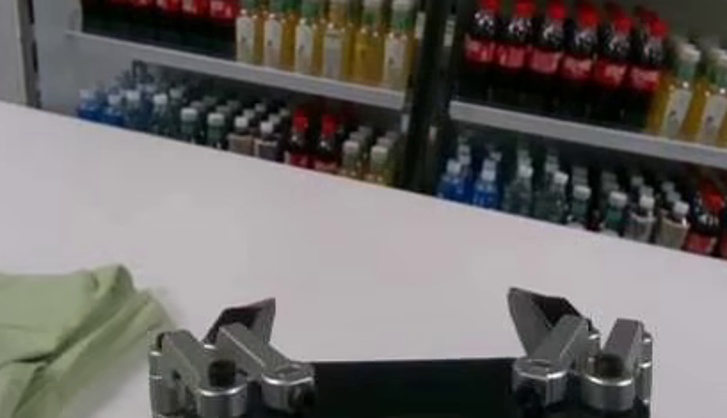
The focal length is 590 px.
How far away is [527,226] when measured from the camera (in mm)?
625

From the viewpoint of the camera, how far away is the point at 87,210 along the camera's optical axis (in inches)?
21.52

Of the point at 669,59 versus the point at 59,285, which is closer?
the point at 59,285

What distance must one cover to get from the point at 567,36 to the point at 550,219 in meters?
0.42

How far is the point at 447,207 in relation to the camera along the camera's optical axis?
643 mm

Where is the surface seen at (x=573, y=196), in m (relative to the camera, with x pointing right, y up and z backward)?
(0.491, 0.029, -1.362)

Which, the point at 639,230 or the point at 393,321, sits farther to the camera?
the point at 639,230

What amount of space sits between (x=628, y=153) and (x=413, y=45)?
2.107 ft

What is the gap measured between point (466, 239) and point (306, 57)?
0.93 m

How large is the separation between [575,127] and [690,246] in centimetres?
39.4

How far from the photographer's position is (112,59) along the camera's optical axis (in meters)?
1.78

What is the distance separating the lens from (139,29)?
4.836 ft

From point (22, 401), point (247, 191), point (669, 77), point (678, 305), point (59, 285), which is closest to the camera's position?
point (22, 401)

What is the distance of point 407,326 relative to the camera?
0.45 metres

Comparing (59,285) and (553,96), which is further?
(553,96)

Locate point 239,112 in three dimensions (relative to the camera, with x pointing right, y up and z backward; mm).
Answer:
(-339, 262, -1609)

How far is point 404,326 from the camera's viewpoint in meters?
0.45

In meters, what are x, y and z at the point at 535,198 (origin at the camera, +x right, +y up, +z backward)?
(0.406, 0.025, -1.374)

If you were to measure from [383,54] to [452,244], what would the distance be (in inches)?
34.63

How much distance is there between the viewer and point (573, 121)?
1272 mm

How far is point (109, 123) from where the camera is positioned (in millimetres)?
1572

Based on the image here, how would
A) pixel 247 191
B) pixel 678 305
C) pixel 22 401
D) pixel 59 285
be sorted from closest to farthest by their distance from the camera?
pixel 22 401
pixel 59 285
pixel 678 305
pixel 247 191

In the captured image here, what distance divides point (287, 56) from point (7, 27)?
1.52 m
